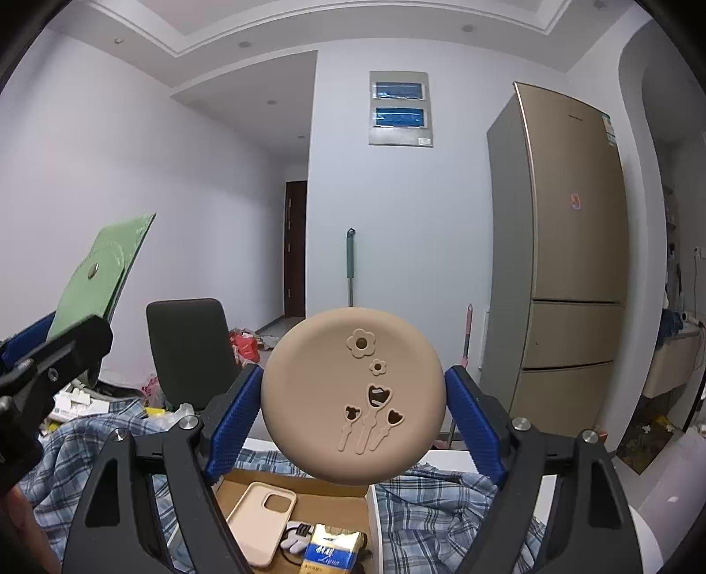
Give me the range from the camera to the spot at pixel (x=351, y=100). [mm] 1214
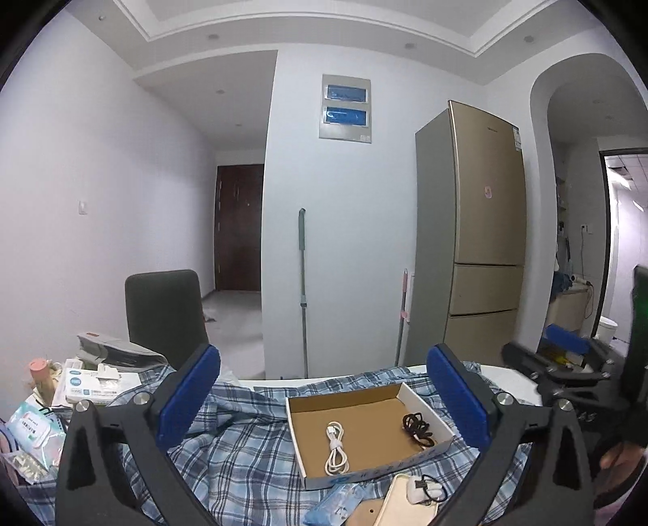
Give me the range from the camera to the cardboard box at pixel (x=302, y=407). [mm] 412
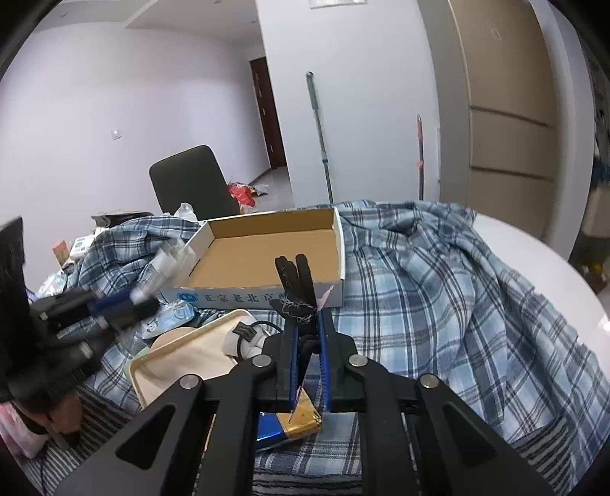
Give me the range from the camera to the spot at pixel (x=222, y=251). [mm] 390
